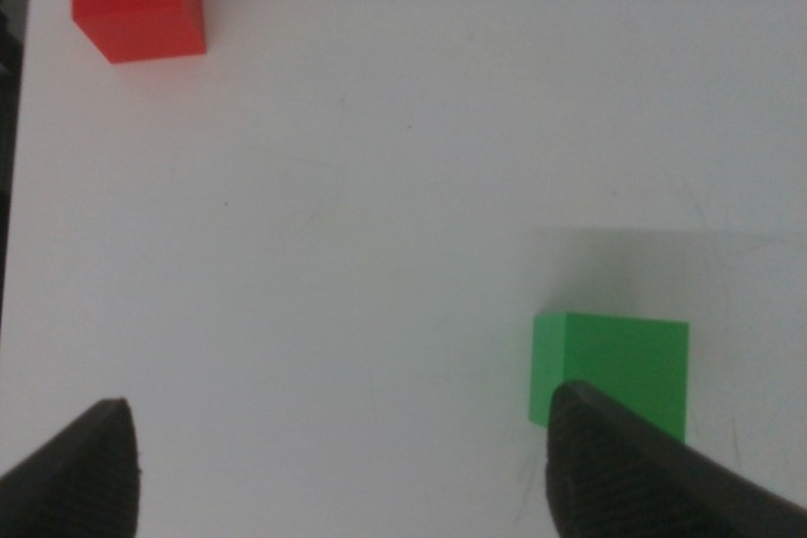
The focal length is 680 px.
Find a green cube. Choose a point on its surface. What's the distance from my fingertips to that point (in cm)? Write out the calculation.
Where the fingertips would meet: at (347, 445), depth ≈ 11.9 cm
Green cube: at (612, 372), depth ≈ 28.0 cm
Ahead = object depth − fingertip depth = 28.0 − 11.9 = 16.1 cm
Right of the fingertips ≈ 11.3 cm
Down from the fingertips ≈ 1.2 cm
Straight-line distance = √(ahead² + right² + down²) = √(16.1² + 11.3² + 1.2²) = 19.7 cm
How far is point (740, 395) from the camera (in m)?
0.32
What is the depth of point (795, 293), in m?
0.32
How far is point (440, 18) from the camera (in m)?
0.36
